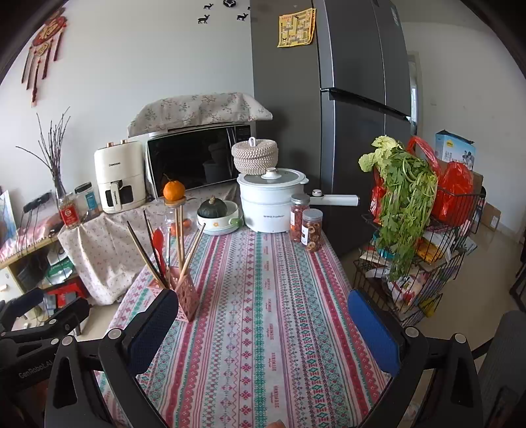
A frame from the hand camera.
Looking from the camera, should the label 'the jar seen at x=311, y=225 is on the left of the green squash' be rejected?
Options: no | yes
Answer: yes
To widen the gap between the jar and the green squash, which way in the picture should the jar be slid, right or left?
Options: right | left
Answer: right
